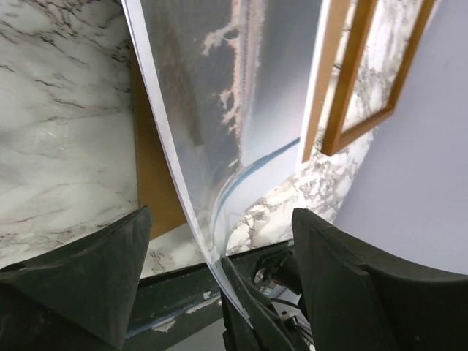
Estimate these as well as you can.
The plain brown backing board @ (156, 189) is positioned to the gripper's left.
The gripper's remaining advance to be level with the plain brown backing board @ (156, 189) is 7.4 cm.
